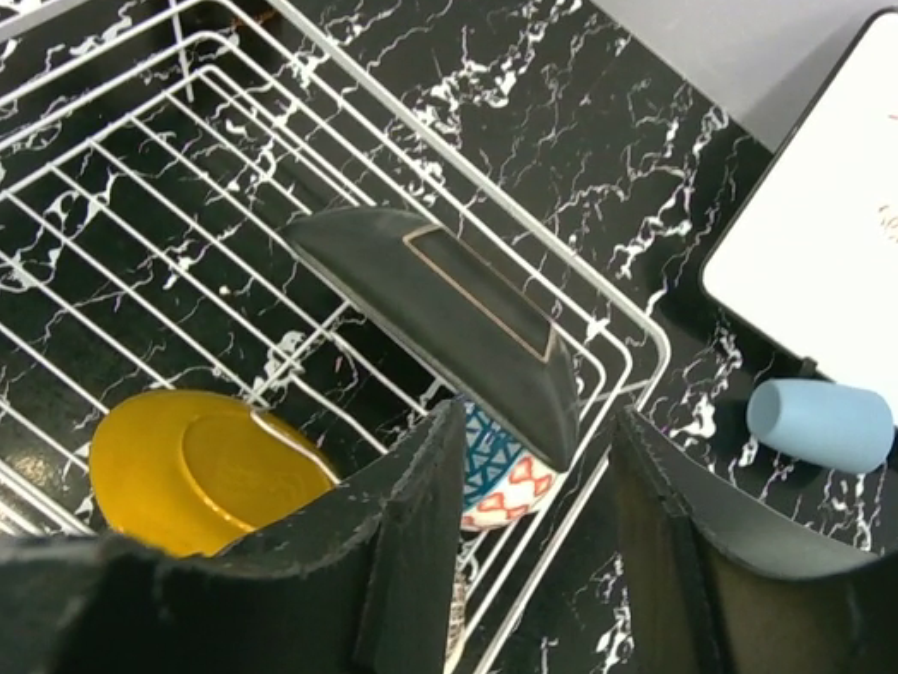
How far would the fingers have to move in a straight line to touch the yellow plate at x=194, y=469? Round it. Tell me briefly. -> About 23 centimetres.
